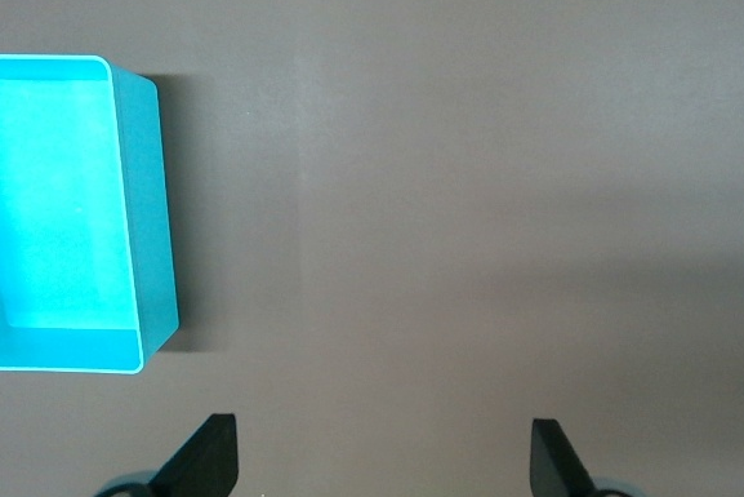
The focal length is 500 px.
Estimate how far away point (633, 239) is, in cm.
59.0
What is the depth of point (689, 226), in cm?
58.5
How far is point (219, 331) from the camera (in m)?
0.63
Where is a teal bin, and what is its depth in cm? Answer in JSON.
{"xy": [87, 276], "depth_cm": 61.5}
